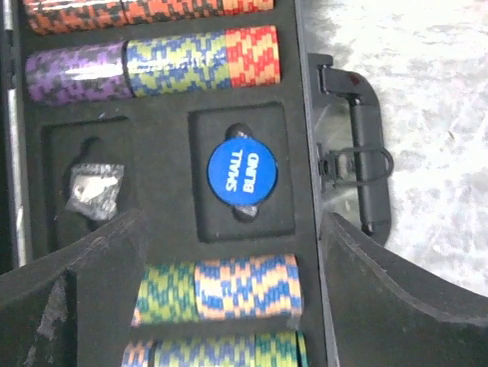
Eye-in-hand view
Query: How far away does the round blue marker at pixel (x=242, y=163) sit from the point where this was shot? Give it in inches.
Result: approx. 12 inches
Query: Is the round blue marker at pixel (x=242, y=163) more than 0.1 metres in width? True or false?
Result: false
